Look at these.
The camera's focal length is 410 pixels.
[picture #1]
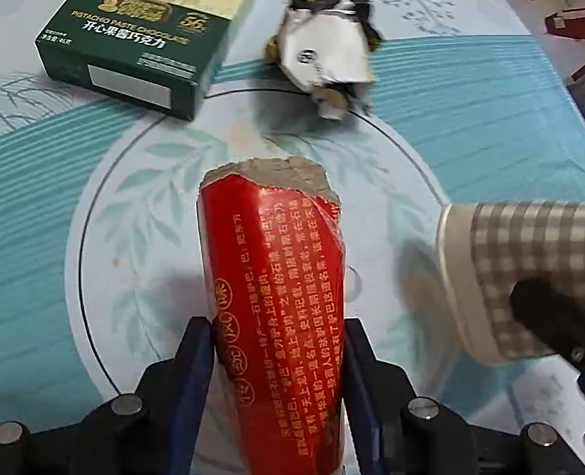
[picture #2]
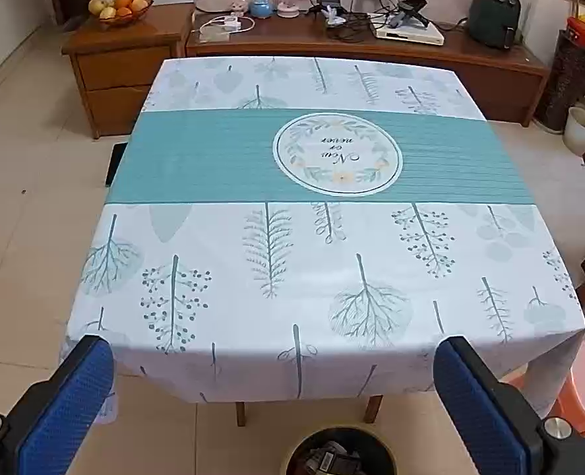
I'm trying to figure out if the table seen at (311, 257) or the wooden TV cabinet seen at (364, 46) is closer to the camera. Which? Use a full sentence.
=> Comparing how far the table seen at (311, 257) and the wooden TV cabinet seen at (364, 46) are from the camera, the nearer is the table.
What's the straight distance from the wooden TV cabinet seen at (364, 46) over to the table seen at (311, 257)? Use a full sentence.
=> The wooden TV cabinet seen at (364, 46) and the table seen at (311, 257) are 135.6 cm apart.
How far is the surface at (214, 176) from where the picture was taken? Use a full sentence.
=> The range from the camera to the surface at (214, 176) is 57.1 cm.
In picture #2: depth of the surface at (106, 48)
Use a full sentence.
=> From the look of it, the surface at (106, 48) is 130.1 cm from the camera.
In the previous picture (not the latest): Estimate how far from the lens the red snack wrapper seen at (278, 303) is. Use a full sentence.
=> The camera sees the red snack wrapper seen at (278, 303) at a depth of 9.5 cm.
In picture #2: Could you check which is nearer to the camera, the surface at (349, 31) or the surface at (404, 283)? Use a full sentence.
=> The nearer to the camera, of the surface at (349, 31) and the surface at (404, 283), is the surface at (404, 283).
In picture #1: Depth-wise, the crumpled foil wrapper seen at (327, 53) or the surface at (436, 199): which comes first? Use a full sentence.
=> Of the crumpled foil wrapper seen at (327, 53) and the surface at (436, 199), the lower depth value goes to the crumpled foil wrapper seen at (327, 53).
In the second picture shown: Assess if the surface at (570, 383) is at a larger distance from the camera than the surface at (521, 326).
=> yes
